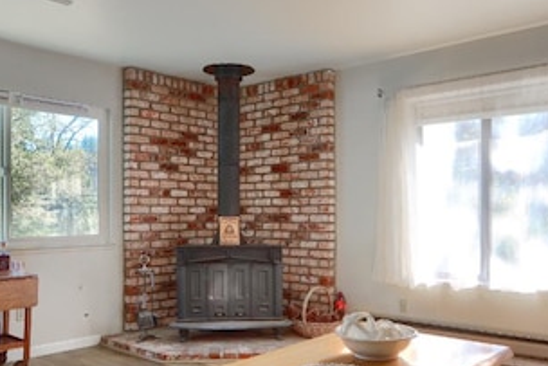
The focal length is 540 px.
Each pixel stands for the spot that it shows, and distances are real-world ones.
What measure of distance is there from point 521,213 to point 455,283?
69cm

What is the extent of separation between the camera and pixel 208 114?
17.5ft

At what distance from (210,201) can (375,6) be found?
2.61 m

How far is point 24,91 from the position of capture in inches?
161

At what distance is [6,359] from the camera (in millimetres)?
3792

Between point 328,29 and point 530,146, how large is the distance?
1.59 meters

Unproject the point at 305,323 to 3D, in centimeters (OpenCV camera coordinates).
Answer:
(26, 117, 441)

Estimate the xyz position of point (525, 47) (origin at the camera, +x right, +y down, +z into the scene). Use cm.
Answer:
(173, -92, 384)

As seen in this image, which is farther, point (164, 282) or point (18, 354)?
point (164, 282)

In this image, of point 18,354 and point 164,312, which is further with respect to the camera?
point 164,312

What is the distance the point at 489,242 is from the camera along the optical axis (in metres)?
3.91

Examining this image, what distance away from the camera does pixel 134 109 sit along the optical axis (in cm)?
470

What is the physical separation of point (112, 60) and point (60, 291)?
1898 millimetres

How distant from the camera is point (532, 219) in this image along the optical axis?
3703 millimetres

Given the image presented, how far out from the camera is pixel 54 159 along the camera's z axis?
4.27 meters

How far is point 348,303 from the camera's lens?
4.61 meters

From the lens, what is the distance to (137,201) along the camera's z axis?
4.71 m

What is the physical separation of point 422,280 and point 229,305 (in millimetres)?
1558

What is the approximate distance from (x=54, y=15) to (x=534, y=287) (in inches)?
141

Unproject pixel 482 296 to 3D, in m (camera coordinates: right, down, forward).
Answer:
(1.51, 0.83, 3.90)

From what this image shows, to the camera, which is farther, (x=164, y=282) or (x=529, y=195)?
(x=164, y=282)
